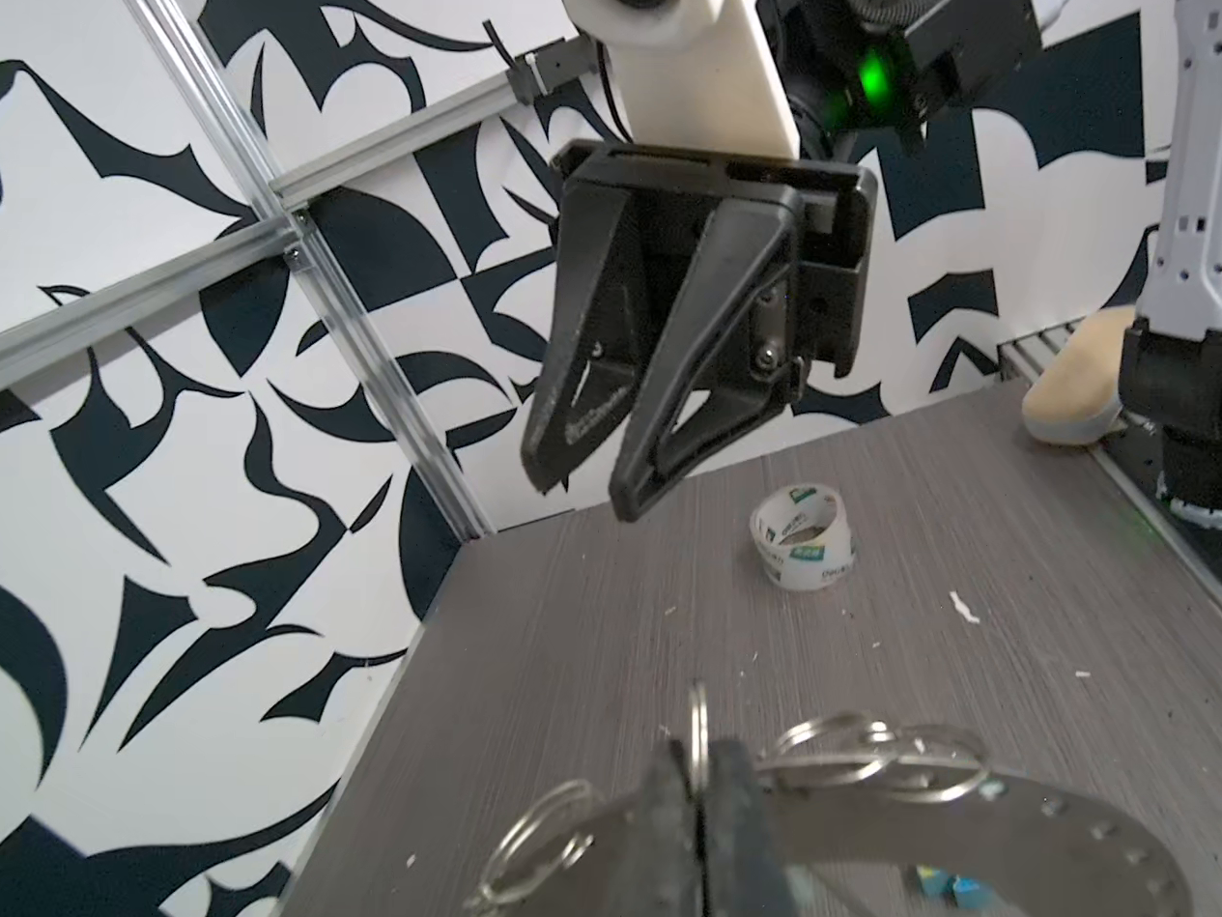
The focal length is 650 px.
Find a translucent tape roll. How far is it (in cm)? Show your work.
Location: (803, 550)
Endpoints: (786, 486), (820, 588)
Size in pixels = √((820 − 786)² + (588 − 486)²) = 108 px
True size ≈ 9.6 cm
Distance from the camera = focal length × true size ÷ size in pixels = 650 × 9.6 ÷ 108 = 57.8 cm
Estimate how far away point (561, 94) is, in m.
0.668
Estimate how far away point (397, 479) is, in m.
0.811
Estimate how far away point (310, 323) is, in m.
0.744
